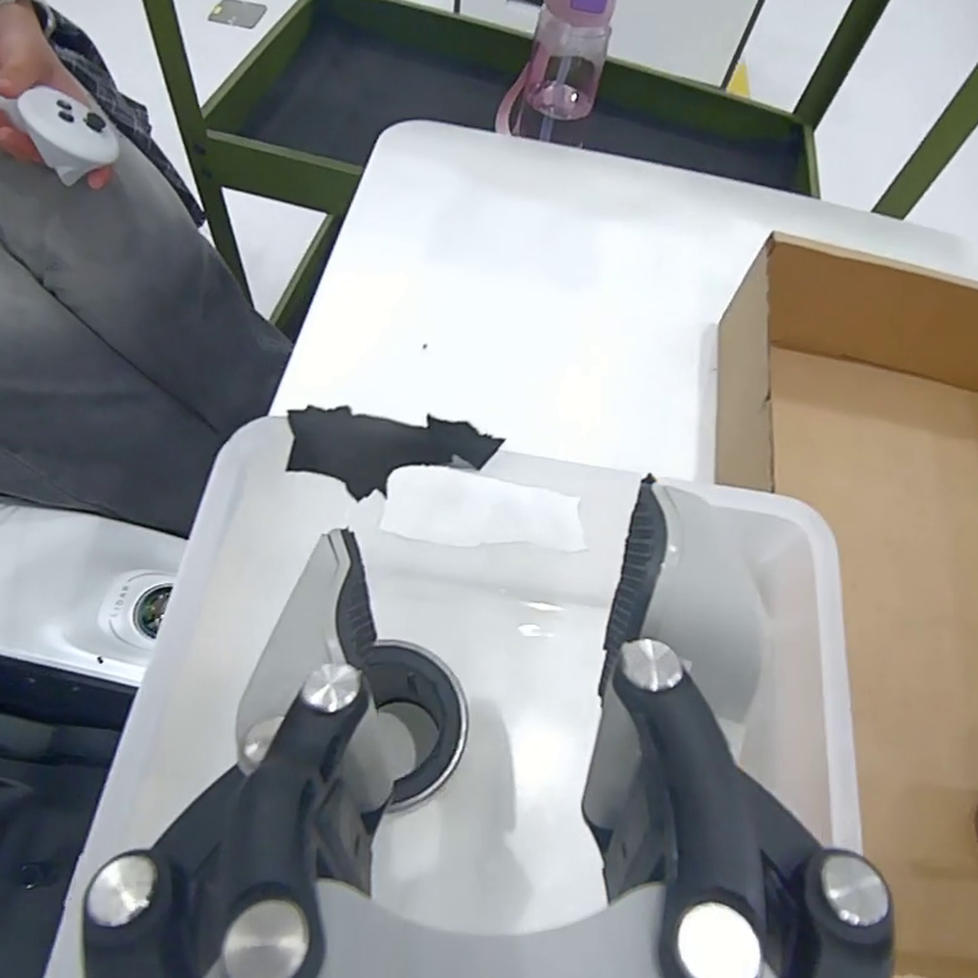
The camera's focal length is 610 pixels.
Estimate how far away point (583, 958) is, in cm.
5.7
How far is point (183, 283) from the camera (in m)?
0.553
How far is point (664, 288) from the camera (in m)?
0.380
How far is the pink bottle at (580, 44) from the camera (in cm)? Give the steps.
True size ≈ 7.3 cm
Opposite edges: (537, 29), (606, 53)
Apparent size = √((606 − 537)² + (53 − 29)²) = 73 px
Distance from the camera = focal length × true size / apparent size = 610 × 7.3 / 73 = 61.0 cm
